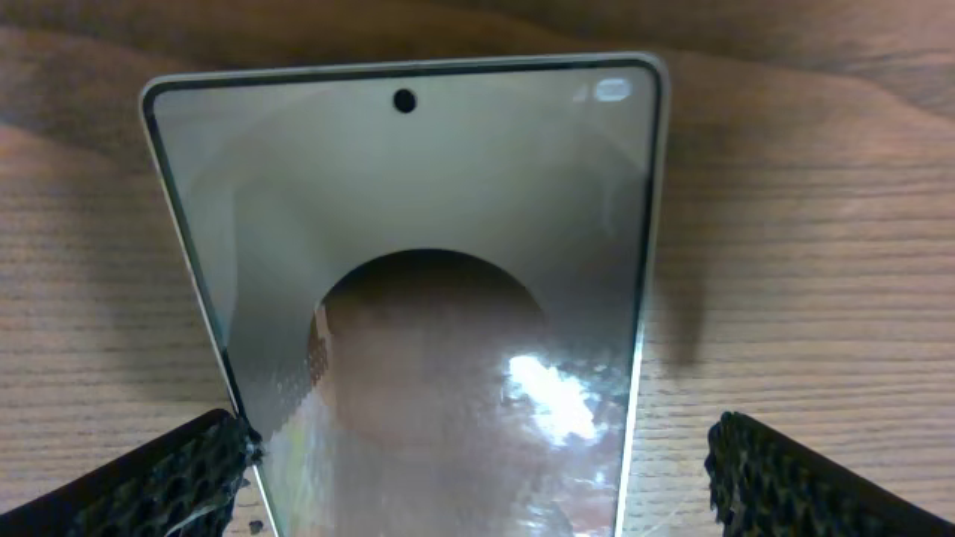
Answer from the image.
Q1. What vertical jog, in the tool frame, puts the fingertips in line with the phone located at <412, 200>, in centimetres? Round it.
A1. It's 5 cm up.

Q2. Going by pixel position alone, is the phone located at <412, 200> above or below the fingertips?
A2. In the image, the phone located at <412, 200> is above the fingertips.

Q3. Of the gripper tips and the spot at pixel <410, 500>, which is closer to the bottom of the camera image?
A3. The spot at pixel <410, 500> is nearer the bottom of the camera image than the gripper tips.

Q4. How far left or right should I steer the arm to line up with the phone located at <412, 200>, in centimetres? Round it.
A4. It comes to 1 cm to the left.

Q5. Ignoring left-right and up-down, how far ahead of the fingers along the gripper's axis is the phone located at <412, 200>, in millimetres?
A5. 6 mm or so.

